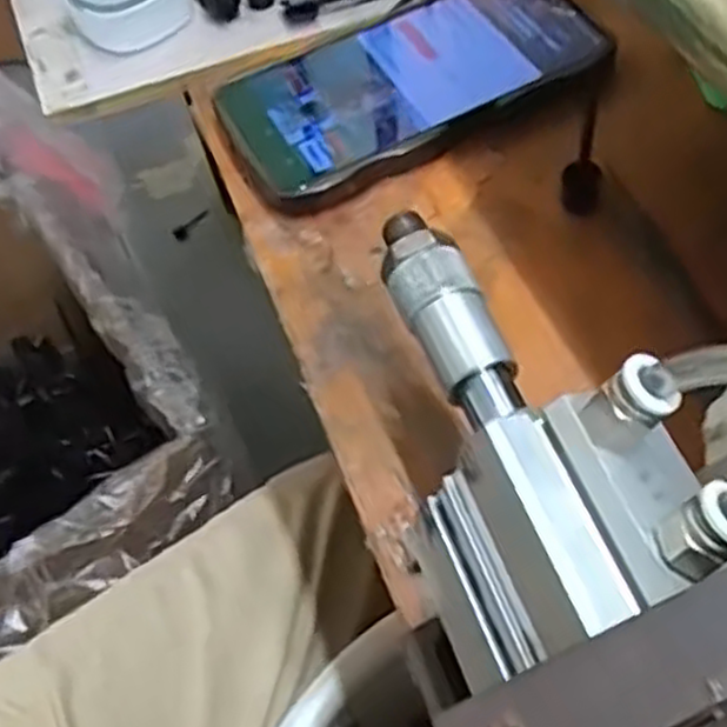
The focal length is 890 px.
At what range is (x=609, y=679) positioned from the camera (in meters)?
0.164

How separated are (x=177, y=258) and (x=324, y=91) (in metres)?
0.951

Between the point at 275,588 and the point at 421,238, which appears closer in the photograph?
the point at 421,238

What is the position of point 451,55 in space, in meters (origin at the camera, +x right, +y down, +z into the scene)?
(0.038, -0.134, 0.379)

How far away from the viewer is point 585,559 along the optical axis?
0.185 meters

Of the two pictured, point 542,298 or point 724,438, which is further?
point 542,298

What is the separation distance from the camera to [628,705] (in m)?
0.162

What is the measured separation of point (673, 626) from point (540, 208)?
0.717 ft

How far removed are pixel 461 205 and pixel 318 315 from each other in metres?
0.074

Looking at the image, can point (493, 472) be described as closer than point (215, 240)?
Yes

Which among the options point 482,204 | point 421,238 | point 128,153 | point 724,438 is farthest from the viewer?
point 128,153

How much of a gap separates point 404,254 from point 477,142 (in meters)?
0.130

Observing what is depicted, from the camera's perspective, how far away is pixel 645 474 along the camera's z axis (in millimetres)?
193

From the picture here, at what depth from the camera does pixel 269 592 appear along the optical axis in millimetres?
447

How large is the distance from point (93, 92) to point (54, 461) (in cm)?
47.5

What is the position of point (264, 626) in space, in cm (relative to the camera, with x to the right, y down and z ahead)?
(-4.8, 12.8, 44.1)

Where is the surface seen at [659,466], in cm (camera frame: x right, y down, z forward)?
(6.5, 2.3, 19.3)

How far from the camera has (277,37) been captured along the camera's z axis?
422mm

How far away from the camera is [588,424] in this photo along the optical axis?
0.647 ft

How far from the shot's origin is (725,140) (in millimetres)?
368

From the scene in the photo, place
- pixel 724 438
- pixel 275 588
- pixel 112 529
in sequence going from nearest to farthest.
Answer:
pixel 724 438 < pixel 275 588 < pixel 112 529

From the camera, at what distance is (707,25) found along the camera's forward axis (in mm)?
205

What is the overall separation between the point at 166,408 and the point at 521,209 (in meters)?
0.358
